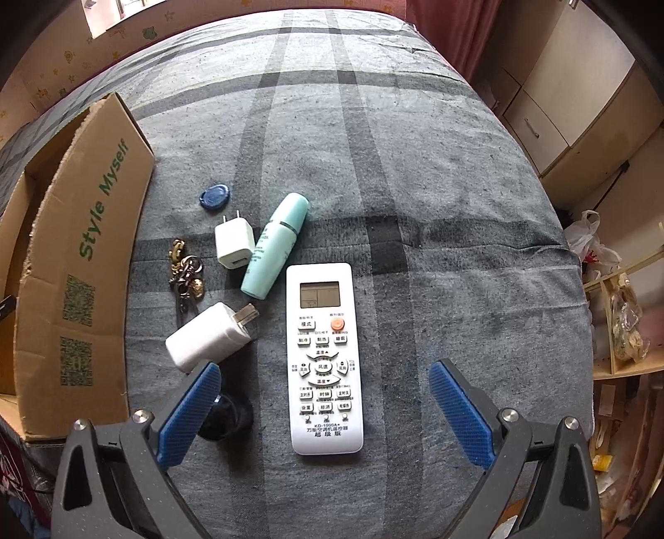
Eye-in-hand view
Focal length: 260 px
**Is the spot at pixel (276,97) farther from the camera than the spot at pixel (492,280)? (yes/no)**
Yes

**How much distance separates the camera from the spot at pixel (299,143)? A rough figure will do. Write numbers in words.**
Two hundred thirty-four millimetres

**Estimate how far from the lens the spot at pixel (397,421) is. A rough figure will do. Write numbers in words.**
One hundred fifty-nine millimetres

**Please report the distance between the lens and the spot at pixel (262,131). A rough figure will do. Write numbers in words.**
Two hundred forty-two millimetres

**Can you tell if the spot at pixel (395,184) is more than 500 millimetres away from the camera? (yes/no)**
No

